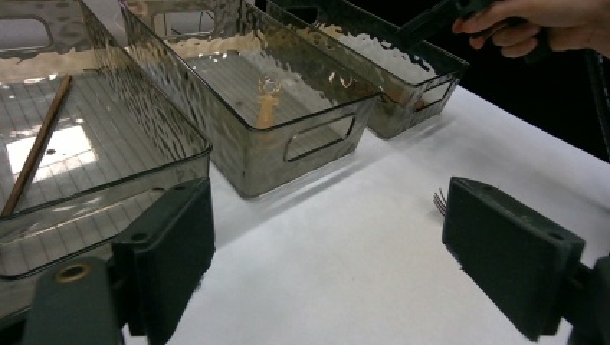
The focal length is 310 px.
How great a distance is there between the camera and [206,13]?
0.410m

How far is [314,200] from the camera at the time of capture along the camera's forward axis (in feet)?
0.939

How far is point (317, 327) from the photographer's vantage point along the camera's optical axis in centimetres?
20.6

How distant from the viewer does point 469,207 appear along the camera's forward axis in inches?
3.39

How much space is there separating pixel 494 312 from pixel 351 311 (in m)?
0.117

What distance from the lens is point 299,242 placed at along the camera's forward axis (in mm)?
251

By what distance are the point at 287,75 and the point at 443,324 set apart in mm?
318

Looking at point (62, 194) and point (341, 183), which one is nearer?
point (62, 194)

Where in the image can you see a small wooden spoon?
(266, 108)

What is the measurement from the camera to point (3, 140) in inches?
10.13

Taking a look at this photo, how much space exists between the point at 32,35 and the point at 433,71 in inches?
19.03

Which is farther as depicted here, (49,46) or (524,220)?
(49,46)

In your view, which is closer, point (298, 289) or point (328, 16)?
point (298, 289)

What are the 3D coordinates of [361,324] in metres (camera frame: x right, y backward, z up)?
(0.039, -0.213, -0.104)

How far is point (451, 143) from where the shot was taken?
0.410 metres

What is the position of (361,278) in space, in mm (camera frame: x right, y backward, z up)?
(44, -239, -81)

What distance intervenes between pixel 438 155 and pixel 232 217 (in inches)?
10.33

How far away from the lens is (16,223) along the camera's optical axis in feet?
0.452
